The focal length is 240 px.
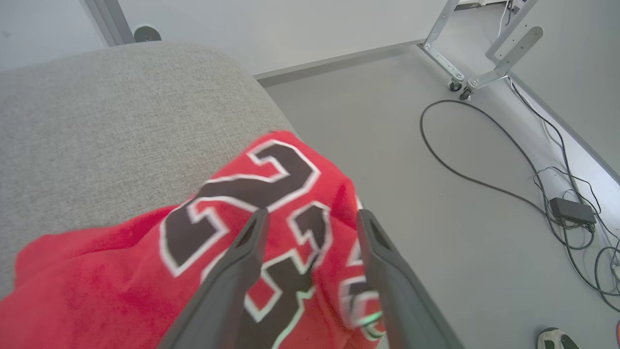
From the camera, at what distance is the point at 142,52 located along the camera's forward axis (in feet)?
0.83

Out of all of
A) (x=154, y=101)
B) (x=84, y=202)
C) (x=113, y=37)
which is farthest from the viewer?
(x=113, y=37)

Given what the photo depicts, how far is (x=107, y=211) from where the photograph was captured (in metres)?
0.16

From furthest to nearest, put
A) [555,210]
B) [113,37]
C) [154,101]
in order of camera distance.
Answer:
[555,210] → [113,37] → [154,101]

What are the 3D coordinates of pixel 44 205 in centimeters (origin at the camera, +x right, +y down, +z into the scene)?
(-17.4, 1.9, 14.8)

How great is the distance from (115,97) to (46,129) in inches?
2.25

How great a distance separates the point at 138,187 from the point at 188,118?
0.08m

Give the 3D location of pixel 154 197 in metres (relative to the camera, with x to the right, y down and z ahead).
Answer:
(-0.110, 0.016, 0.167)

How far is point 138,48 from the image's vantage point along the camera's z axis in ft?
0.84

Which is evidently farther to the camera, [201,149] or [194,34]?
[194,34]

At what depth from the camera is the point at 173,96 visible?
0.22 m

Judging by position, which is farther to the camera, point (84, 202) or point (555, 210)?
point (555, 210)

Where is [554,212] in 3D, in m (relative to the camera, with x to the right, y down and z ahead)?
(0.587, 0.087, 0.546)

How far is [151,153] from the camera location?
0.18m

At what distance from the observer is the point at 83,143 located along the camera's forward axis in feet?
0.58

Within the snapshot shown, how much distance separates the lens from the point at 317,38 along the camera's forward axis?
619 millimetres

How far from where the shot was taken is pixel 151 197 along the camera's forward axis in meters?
0.17

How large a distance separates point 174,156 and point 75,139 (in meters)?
0.08

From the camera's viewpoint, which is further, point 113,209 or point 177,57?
point 177,57

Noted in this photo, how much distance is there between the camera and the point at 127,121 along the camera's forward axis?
0.646 feet

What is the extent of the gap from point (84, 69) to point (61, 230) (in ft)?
0.57

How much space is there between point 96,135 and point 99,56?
0.12 metres

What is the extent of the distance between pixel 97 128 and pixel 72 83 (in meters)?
0.07
